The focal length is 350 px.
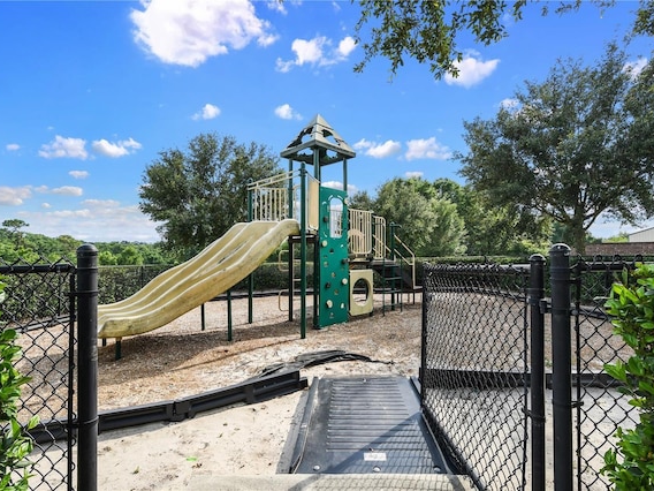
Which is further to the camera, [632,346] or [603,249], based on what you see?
[603,249]

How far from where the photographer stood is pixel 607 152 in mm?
10004

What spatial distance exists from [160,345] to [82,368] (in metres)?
5.13

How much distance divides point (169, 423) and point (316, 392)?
1.34 m

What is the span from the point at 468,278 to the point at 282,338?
4.67 metres

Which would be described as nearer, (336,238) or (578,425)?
(578,425)

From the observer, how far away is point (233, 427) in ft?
9.92

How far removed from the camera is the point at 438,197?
33298mm

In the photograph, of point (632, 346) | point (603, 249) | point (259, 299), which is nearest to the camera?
point (632, 346)

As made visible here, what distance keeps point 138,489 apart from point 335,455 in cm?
123

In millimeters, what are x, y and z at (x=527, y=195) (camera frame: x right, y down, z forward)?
(6629, -1646, 11553)

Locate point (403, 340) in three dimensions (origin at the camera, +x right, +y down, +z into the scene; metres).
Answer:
(1.31, 1.62, 6.01)

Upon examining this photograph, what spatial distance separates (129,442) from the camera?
9.23ft

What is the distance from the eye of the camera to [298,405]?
336 cm

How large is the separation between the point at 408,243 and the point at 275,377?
2042 centimetres

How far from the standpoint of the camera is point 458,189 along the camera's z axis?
1499 inches

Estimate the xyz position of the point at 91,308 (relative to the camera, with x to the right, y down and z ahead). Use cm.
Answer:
(-97, 26, 149)

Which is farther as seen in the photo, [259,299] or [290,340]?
[259,299]

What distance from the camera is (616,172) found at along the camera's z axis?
33.1ft

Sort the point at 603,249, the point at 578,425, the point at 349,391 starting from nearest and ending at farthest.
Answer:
the point at 578,425
the point at 349,391
the point at 603,249

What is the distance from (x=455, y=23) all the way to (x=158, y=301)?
5790 millimetres

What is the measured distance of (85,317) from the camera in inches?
57.9

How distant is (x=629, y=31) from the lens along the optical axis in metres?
8.67
